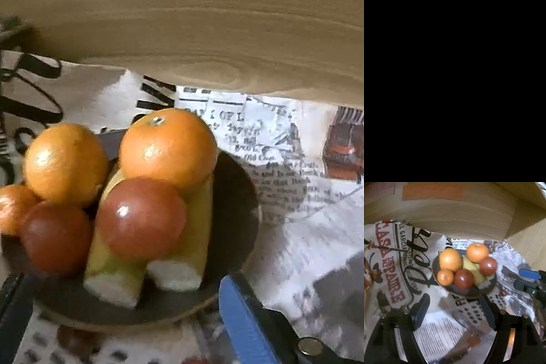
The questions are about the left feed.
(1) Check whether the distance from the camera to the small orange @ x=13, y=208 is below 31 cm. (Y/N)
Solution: Y
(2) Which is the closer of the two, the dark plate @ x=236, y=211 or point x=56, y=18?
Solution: The dark plate @ x=236, y=211.
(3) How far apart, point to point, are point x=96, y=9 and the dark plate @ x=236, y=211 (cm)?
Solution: I get 24.4 cm.
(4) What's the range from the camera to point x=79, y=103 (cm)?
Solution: 32.4 cm from the camera.
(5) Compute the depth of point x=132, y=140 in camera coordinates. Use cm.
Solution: Point x=132, y=140 sits about 20.9 cm away.
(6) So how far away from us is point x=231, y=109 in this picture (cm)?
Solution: That's 34.7 cm.
